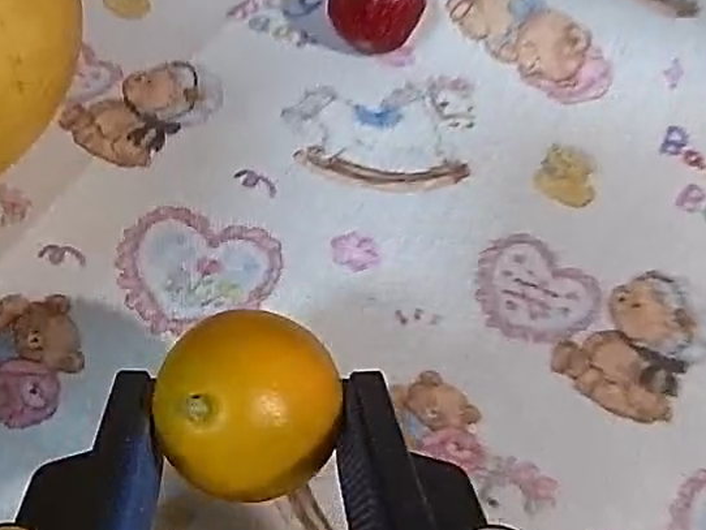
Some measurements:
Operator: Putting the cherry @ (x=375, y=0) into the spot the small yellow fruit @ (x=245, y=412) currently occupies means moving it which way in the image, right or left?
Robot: left
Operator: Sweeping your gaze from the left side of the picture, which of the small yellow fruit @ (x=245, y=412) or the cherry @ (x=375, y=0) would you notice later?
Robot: the cherry
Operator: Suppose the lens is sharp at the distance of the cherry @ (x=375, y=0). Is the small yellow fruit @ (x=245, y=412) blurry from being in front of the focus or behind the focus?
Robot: in front of the focus
